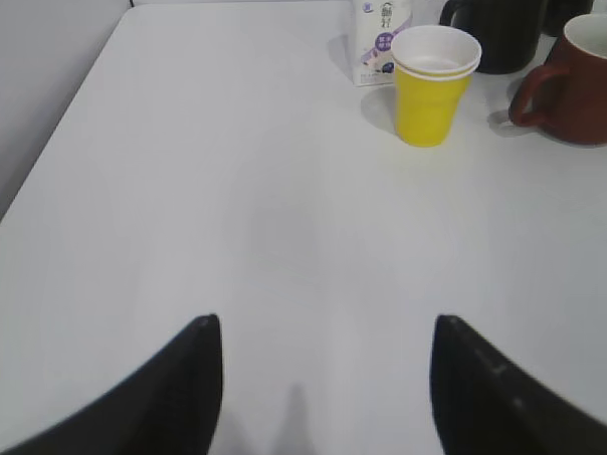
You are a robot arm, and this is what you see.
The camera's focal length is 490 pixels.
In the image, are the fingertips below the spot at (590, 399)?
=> no
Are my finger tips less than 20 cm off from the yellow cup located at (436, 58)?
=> no
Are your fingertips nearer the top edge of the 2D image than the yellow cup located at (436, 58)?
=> no
